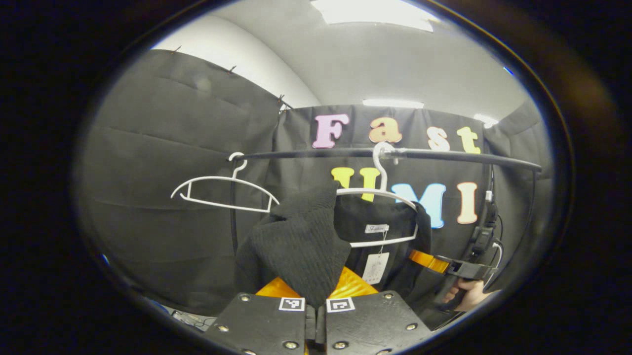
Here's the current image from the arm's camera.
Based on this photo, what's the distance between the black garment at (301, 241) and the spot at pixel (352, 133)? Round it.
46 inches
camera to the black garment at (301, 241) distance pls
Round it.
4 inches
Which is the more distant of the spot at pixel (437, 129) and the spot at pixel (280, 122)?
the spot at pixel (280, 122)
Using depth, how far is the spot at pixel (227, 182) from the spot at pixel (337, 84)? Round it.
106 inches
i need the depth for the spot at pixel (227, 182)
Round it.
37 inches
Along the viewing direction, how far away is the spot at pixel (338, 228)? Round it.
11 inches
